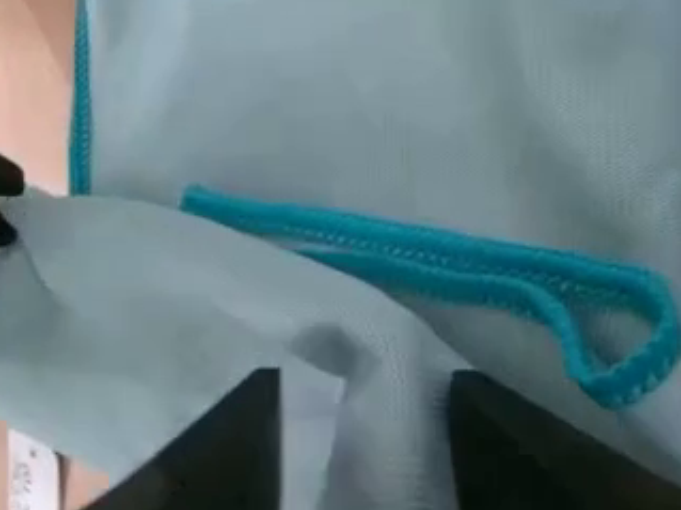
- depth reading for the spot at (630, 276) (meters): 0.103
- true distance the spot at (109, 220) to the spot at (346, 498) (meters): 0.089
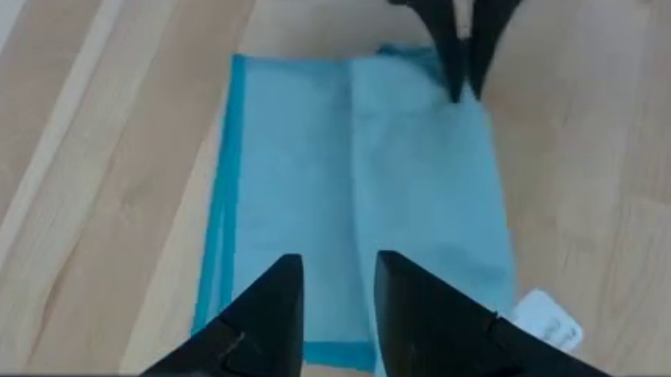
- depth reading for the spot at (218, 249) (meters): 0.278
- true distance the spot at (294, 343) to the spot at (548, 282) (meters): 0.243
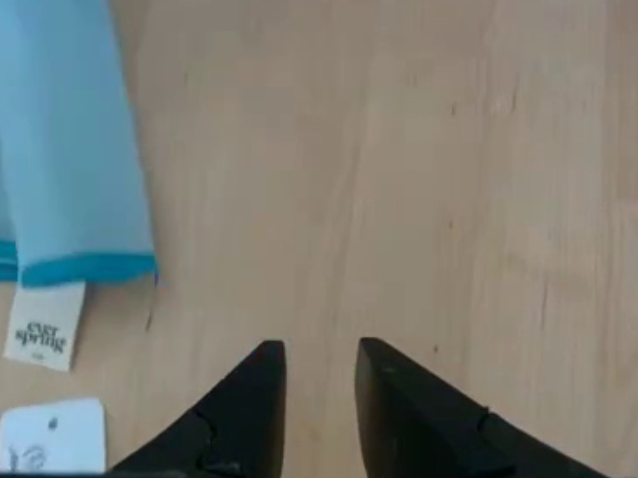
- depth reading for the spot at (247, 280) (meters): 0.201
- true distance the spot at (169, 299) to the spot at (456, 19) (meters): 0.162
